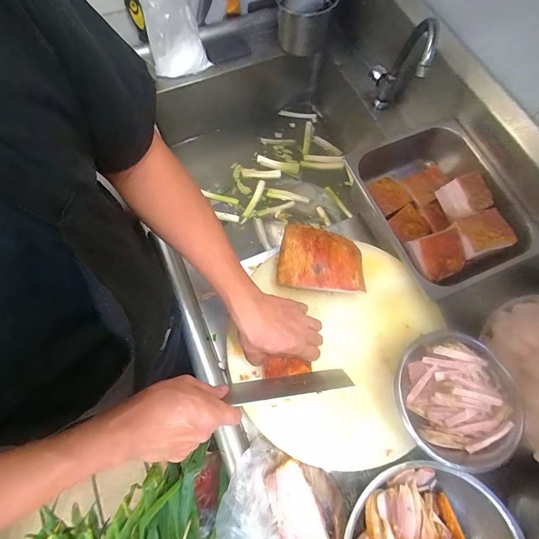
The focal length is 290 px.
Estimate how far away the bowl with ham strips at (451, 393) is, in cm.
43.3
